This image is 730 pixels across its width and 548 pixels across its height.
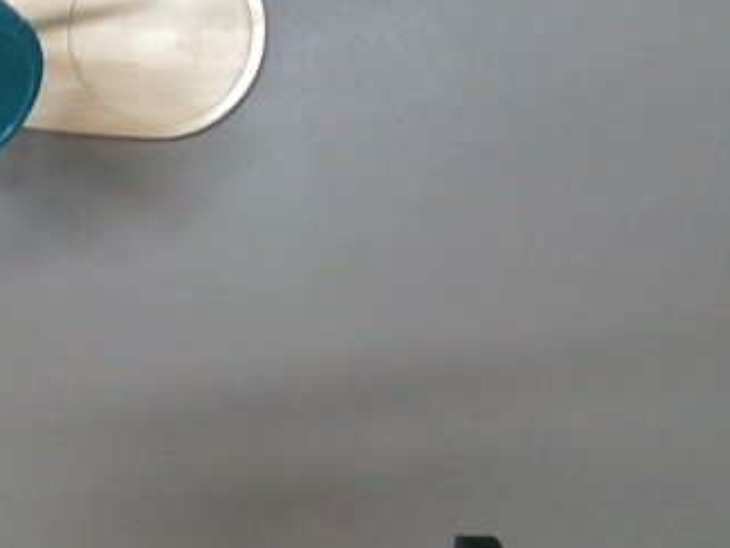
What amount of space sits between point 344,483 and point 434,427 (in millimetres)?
69

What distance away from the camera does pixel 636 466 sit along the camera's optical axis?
23.18 inches

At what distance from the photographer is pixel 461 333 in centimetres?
57.3

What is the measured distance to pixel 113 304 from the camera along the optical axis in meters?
0.559

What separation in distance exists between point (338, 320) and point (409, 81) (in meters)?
0.159

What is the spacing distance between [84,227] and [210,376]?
12.8cm

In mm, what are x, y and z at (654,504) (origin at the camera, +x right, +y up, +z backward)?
(183, -146, -592)

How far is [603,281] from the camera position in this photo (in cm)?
57.4

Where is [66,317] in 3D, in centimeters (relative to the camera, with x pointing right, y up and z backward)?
(-19.7, -2.9, -55.9)

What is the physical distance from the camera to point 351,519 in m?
0.583

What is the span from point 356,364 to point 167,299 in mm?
130

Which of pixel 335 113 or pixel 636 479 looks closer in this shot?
pixel 335 113

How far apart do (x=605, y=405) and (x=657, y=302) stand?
0.073m

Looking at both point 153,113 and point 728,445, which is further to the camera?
point 728,445

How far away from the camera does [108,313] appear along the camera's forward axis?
0.560m

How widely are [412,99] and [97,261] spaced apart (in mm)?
229

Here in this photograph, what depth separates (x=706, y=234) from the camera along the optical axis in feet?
1.885

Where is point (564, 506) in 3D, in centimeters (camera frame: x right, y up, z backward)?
(12.6, -14.9, -58.9)

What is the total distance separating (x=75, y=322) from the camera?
55.9 centimetres

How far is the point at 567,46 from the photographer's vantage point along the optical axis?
557mm

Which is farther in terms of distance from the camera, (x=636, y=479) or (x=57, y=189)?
(x=636, y=479)
